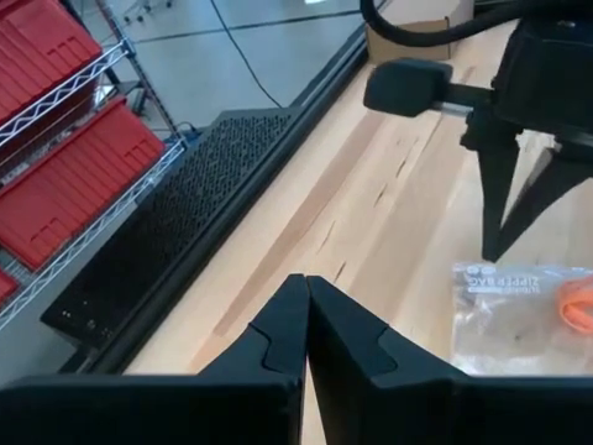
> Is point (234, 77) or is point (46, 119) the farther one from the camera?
point (234, 77)
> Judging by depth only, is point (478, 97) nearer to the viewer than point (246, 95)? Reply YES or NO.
YES
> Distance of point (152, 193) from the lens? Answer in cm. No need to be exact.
79 cm
